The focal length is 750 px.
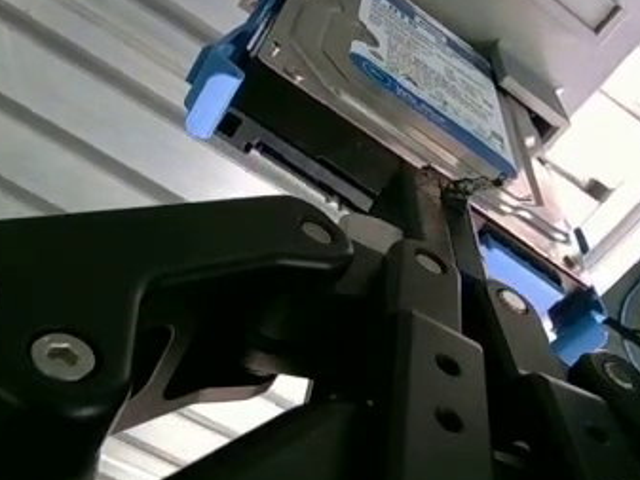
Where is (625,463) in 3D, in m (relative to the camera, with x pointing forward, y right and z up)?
(0.085, 0.036, -0.026)

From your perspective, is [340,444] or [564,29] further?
[564,29]

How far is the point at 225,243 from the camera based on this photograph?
101mm

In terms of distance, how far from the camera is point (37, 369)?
0.072 meters

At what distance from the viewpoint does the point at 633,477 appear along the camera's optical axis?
8.3 centimetres

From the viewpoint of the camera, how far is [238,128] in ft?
0.573

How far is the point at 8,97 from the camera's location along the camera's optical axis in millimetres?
345

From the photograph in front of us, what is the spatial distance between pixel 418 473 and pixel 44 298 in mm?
43

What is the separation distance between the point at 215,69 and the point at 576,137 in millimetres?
216

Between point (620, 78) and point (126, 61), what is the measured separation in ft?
0.695

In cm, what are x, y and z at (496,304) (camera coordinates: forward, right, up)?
(11.8, 2.8, -1.0)

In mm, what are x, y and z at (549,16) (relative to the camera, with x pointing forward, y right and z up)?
(295, 92, 89)

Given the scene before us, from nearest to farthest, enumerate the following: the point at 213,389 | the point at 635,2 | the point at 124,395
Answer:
the point at 124,395, the point at 213,389, the point at 635,2

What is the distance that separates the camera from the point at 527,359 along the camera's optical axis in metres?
0.107

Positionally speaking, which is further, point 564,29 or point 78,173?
point 78,173

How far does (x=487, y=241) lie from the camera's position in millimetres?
178

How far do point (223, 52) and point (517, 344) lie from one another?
0.094 m

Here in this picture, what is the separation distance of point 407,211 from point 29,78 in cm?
25.3

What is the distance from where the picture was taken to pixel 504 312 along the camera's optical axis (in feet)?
0.387

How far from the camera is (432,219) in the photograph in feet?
0.460

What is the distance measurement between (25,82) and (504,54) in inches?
8.19

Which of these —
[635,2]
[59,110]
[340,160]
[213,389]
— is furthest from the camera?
[59,110]

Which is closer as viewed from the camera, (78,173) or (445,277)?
(445,277)
